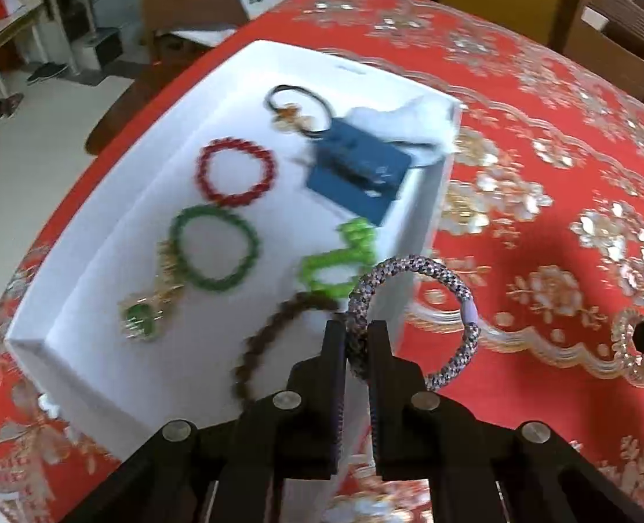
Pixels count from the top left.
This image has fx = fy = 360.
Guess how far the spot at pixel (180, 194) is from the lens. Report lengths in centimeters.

It's 25 centimeters away.

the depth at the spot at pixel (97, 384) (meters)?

0.18 meters.

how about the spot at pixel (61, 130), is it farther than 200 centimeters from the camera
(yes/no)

No.

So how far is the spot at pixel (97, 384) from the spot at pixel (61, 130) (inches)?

About 70 inches.

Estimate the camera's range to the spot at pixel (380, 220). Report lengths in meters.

I'd estimate 0.24 meters.

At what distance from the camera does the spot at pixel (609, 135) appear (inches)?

13 inches.

